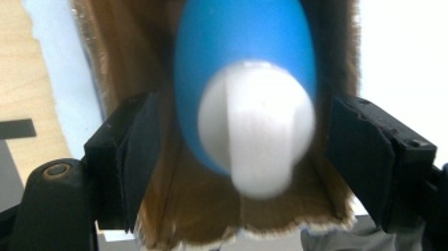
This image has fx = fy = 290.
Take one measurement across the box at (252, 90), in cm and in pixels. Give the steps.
Actual size ≈ 9.1 cm
Endpoints: (101, 90), (355, 90)
Size in the image = 355 - 101 = 254 px
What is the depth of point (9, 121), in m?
0.312
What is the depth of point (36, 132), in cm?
31.4
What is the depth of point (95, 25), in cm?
10.7
